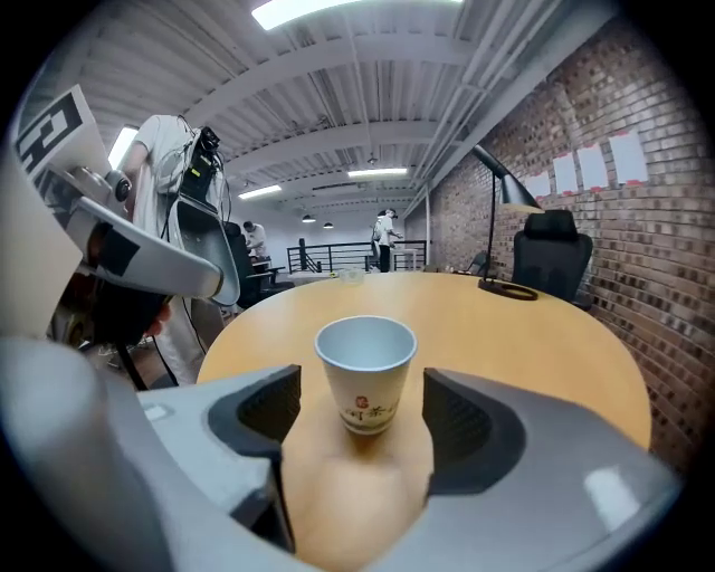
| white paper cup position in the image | x=366, y=374 |
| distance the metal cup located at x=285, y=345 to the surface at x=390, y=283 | can't see any metal cup |
